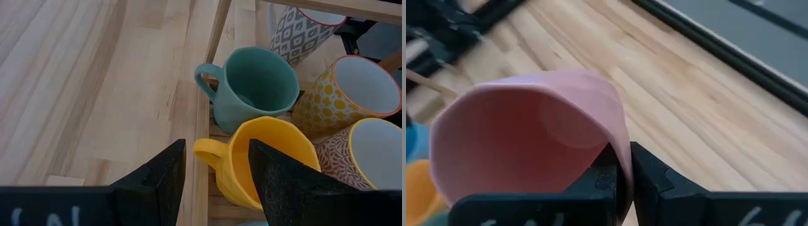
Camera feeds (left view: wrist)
Compared with the jaws, the green mug seen at <254, 84> is off to the right.
The axial distance from the jaws to the green mug seen at <254, 84> is 18.8 cm.
